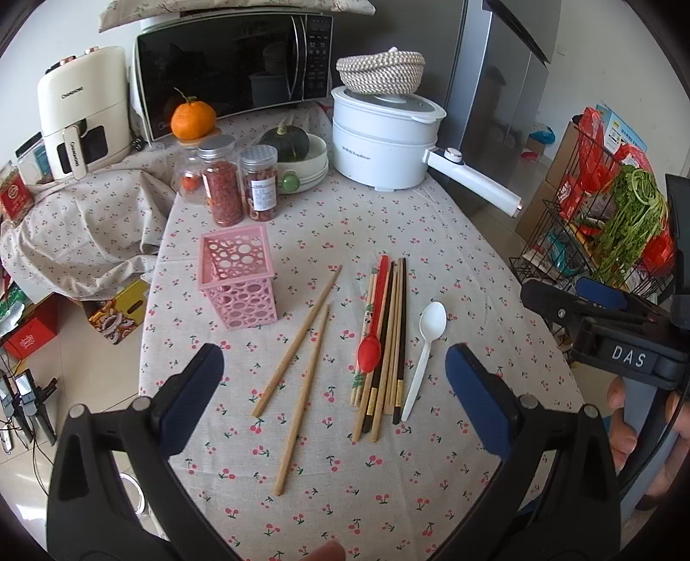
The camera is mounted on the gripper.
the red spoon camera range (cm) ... 29
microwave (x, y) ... (x=233, y=64)
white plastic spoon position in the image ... (x=425, y=353)
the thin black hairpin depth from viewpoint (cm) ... Thin black hairpin not found
